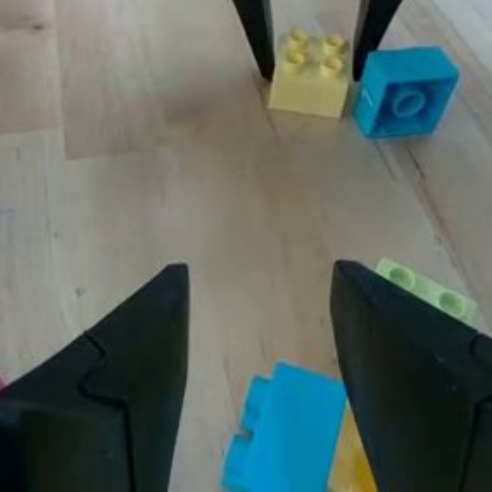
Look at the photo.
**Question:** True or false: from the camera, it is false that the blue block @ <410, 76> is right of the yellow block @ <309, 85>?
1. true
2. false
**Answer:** 2

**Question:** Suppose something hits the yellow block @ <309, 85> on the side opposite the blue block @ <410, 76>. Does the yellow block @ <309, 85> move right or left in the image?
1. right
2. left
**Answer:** 1

